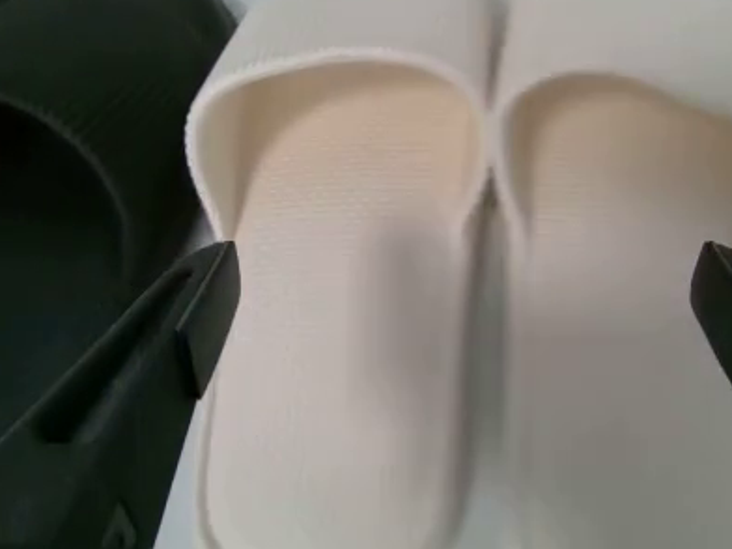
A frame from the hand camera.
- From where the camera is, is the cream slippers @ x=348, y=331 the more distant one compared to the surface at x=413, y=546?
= Yes.
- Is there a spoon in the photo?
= No, there is no spoon in the photo.
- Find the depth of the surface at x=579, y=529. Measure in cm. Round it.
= 16
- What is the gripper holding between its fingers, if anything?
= Nothing
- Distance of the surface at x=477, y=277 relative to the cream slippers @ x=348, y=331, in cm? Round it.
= 5
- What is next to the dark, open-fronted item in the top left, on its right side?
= A white slipper
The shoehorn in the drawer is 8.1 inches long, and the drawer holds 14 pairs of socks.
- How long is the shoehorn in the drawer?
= The shoehorn is 8.1 inches long.
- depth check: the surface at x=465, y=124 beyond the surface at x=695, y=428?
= Yes.
